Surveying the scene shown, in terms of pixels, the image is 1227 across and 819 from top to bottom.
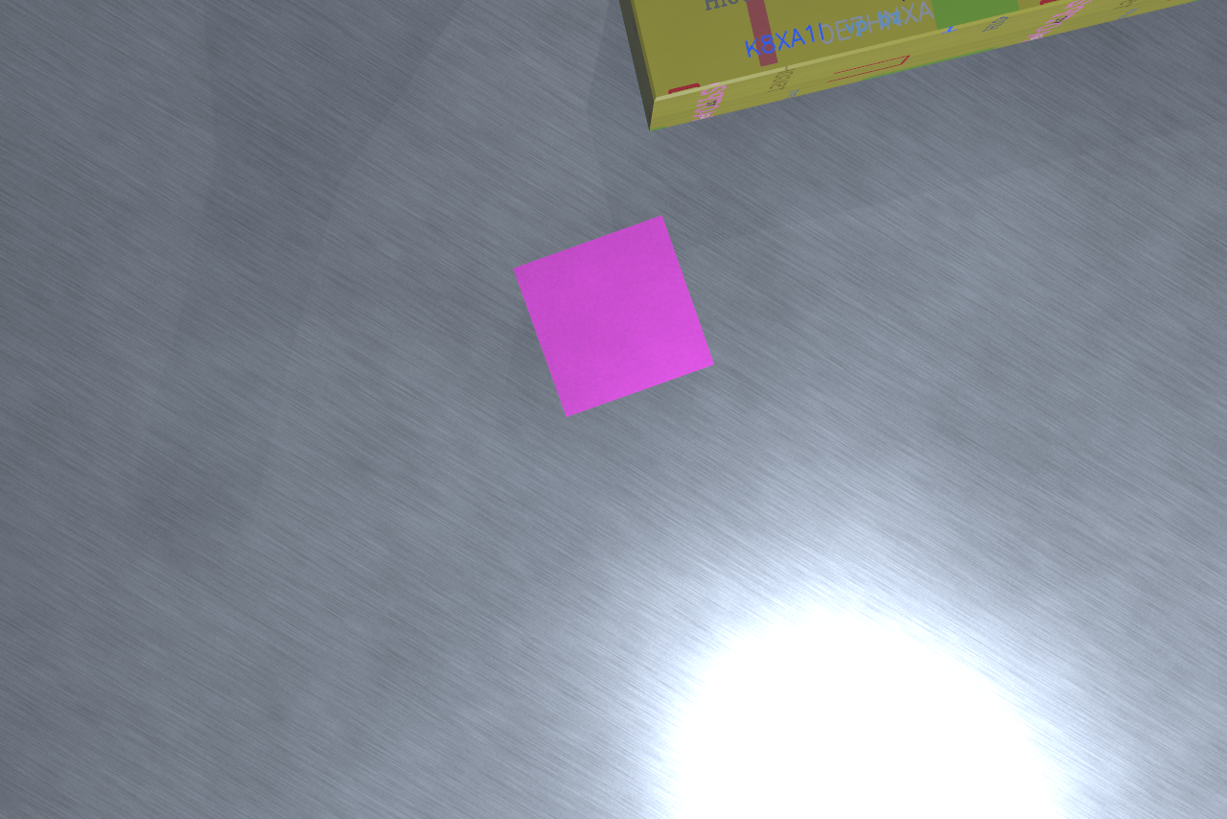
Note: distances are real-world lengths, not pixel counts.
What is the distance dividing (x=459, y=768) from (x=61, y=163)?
0.732 ft

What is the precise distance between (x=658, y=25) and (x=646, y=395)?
0.347 feet

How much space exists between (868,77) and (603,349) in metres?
0.121

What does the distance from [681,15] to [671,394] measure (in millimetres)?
108

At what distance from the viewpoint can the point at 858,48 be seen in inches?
9.96

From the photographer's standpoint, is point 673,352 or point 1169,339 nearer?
point 673,352

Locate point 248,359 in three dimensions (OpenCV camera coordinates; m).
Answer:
(-0.112, -0.015, 0.290)

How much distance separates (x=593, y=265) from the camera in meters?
0.248

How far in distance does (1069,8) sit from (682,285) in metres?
0.133

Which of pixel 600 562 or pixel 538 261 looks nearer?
pixel 538 261

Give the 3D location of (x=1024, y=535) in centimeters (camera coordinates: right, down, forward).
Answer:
(12.8, 3.9, 29.3)

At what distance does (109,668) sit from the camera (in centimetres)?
29.4

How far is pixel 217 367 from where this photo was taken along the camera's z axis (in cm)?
29.0

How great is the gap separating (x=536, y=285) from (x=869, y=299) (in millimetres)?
108

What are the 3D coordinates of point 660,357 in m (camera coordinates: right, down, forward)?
(0.013, -0.014, 0.249)

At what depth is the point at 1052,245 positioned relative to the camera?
0.289 meters

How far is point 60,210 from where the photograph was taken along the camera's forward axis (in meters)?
0.288

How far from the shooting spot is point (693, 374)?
0.290 metres

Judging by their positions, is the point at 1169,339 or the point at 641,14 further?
the point at 1169,339

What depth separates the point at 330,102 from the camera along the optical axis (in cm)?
28.7

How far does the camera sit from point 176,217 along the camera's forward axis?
0.288 m
